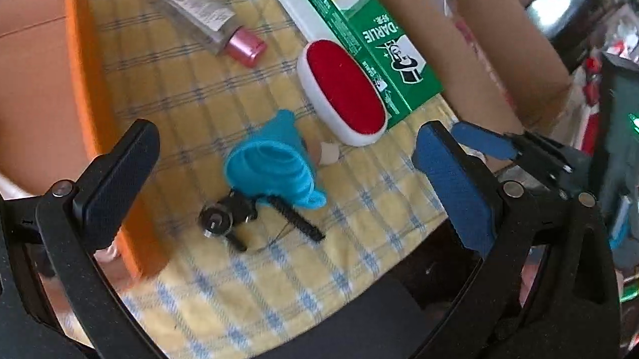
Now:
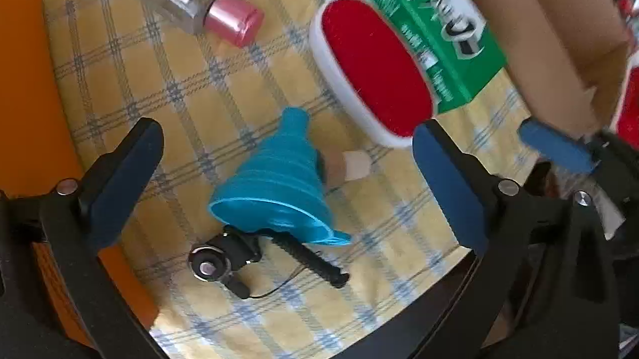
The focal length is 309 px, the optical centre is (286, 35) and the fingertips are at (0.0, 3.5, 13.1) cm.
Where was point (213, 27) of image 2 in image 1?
[232, 51]
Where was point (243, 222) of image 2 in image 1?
[245, 187]
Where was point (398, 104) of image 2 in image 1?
[360, 114]
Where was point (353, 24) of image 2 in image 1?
[328, 58]
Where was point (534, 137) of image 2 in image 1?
[464, 133]
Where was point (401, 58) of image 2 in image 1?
[363, 82]
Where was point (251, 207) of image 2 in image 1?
[252, 176]
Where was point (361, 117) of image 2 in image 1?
[333, 122]
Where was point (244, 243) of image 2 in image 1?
[245, 203]
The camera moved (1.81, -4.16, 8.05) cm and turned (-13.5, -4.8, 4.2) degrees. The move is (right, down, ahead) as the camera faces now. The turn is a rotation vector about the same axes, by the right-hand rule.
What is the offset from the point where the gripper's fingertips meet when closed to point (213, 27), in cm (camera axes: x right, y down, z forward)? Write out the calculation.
Same point in image 1: (232, 51)
Lens distortion: small
With the camera's turn undone = (232, 51) rotated by (13.5, 4.8, -4.2) degrees = (256, -19)
Parallax in y = -19 - 27 = -46 px
Pixels from centre = -19 - 35 = -54 px
Depth = (focal length * move down - pixels from centre * move ahead) / parallax = (309 * (-4.16) - (-54) * 8.05) / (-46) = (-1285.44 - (-434.7)) / (-46) = -850.74 / (-46) = 18.5 cm
Right of the camera = (x - centre x) * depth / focal length = (213 - 286) * 18.5 / 309 = -4.4 cm
Down from the camera = (y - centre y) * depth / focal length = (27 - 35) * 18.5 / 309 = -0.5 cm
Offset = (right, down, depth) - fingertips = (-4.4, -0.5, 18.5) - (0.0, 3.5, 13.1) = (-4.4, -4.0, 5.4) cm
Between the fingers? no
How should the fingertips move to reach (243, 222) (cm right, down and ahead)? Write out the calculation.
Same point in image 1: (245, 187)
Lens distortion: too large to triangulate
Depth: about 14.2 cm
Right of the camera: about -2.3 cm
Down from the camera: about 10.0 cm
Offset = (right, down, depth) - fingertips = (-2.3, 10.0, 14.2) - (0.0, 3.5, 13.1) = (-2.3, 6.5, 1.1) cm
Between the fingers? no
